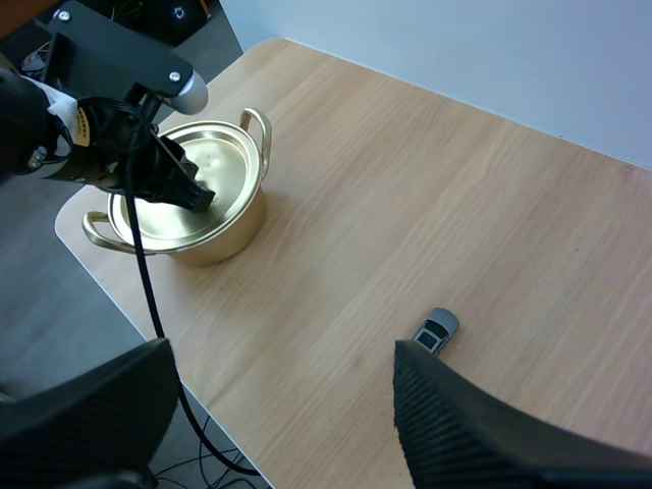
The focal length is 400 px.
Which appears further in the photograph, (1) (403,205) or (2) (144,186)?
(1) (403,205)

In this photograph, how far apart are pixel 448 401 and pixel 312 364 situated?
11.70 inches

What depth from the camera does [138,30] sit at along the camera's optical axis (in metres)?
2.292

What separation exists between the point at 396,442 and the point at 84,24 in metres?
0.376

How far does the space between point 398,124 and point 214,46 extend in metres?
1.845

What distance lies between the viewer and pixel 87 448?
0.245 feet

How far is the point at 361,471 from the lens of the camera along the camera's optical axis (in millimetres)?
312

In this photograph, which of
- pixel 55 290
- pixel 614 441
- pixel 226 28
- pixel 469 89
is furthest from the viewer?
pixel 226 28

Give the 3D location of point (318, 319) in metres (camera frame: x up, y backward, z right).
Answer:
(-0.069, -0.383, -0.010)

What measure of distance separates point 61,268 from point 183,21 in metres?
1.388

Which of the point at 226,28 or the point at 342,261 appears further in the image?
the point at 226,28

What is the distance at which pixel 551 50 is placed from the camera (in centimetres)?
36.5

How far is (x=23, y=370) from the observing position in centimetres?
130.6

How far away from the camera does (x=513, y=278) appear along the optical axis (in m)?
0.362

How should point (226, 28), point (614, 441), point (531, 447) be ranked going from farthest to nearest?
point (226, 28)
point (614, 441)
point (531, 447)

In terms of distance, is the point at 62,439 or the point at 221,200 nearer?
the point at 62,439

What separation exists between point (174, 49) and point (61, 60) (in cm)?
211.0

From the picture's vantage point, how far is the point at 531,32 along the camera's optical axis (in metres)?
0.364

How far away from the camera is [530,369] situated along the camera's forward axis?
322 millimetres

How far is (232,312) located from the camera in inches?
16.01

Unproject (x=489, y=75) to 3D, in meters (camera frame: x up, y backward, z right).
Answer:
(0.190, -0.430, 0.177)

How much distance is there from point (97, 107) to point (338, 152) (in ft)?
0.935

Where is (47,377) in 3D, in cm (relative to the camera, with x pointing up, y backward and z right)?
(-42.1, -127.4, -91.7)
